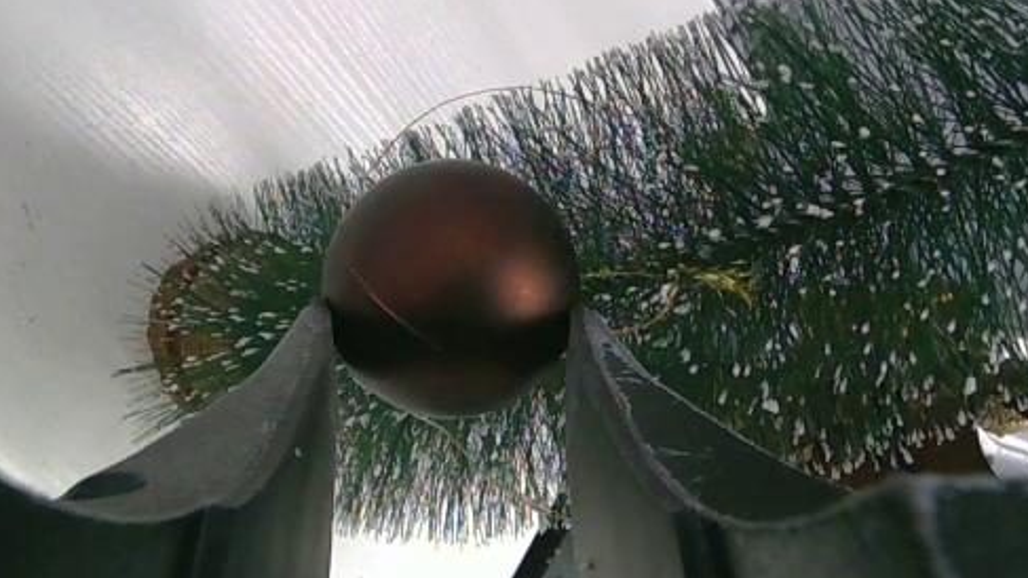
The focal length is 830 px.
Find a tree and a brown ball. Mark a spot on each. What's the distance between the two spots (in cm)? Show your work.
Tree: at (851, 188), depth ≈ 16.3 cm
Brown ball: at (452, 277), depth ≈ 13.7 cm
Gap in the image plane ≈ 8.0 cm
Depth gap = 16.3 − 13.7 = 2.6 cm
Total distance = √(gap in the image plane² + depth gap²) = √(8.0² + 2.6²) = 8.4 cm
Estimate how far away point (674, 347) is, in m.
0.183
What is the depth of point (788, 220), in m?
0.170
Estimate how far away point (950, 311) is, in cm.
15.2
